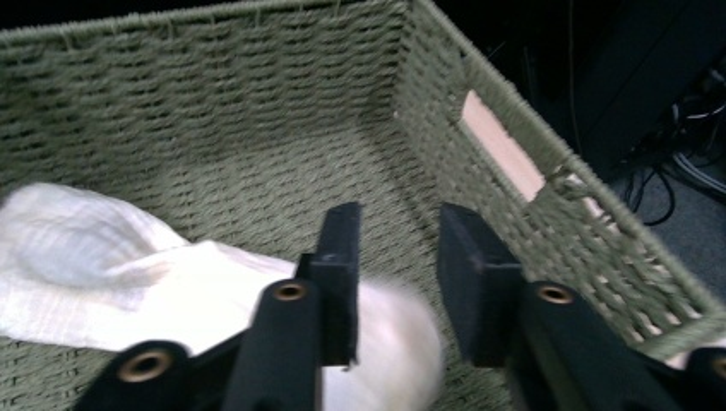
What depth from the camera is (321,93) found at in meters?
0.30

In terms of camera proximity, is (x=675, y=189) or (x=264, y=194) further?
(x=675, y=189)

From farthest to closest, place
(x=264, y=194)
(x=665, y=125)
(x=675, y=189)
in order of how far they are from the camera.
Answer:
(x=675, y=189)
(x=665, y=125)
(x=264, y=194)

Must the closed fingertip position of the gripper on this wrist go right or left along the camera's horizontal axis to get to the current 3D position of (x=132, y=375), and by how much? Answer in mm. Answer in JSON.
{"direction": "left", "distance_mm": 42}

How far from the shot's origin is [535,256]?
21.5cm

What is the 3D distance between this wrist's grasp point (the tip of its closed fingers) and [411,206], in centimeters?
18.3

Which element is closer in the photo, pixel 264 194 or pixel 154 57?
pixel 154 57

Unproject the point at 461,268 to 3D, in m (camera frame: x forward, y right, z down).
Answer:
(0.082, 0.022, 0.014)

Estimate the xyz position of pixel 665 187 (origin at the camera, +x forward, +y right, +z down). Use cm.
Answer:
(128.1, 105.1, -6.2)

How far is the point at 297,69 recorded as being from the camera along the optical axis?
27.4 centimetres

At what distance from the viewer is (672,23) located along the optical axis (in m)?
0.88

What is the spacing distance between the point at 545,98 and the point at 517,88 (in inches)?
3.76

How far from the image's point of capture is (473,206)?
10.37 inches

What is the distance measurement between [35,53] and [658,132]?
145.0 centimetres

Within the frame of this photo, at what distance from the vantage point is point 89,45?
0.21 meters

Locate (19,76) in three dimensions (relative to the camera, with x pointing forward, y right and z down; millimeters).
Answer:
(206, -190, -72)

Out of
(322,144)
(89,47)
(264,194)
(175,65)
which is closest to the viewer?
(89,47)

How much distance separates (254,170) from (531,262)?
213 mm

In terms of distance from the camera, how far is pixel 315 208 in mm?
285

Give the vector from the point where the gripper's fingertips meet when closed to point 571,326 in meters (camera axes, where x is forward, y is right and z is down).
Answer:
(-0.053, 0.025, 0.013)

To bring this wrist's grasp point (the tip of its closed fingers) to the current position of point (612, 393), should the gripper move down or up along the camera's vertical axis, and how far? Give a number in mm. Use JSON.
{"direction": "down", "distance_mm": 18}

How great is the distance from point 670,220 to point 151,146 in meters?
1.49

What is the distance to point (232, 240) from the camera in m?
0.26

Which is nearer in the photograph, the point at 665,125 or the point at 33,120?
the point at 33,120

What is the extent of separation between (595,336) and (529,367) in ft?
0.05

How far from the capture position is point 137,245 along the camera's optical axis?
221 mm

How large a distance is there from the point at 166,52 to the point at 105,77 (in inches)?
1.56
